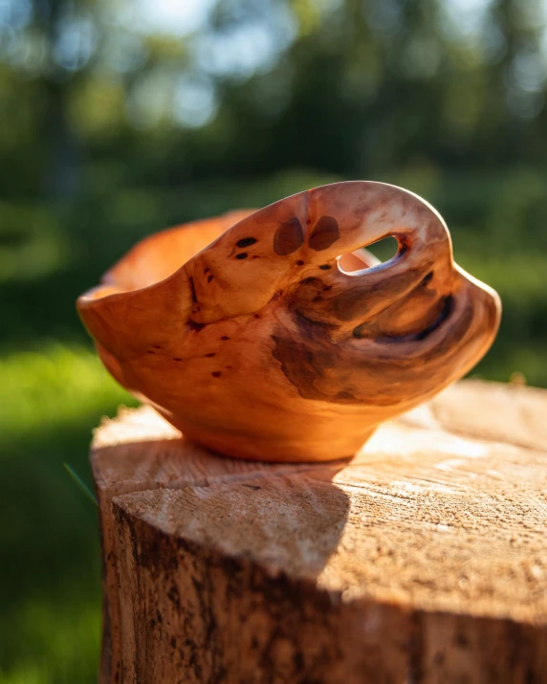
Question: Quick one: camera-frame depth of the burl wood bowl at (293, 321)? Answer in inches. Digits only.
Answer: 15

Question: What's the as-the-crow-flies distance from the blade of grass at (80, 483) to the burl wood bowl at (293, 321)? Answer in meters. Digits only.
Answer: 0.12

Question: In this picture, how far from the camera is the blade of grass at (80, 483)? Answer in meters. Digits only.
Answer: 0.43

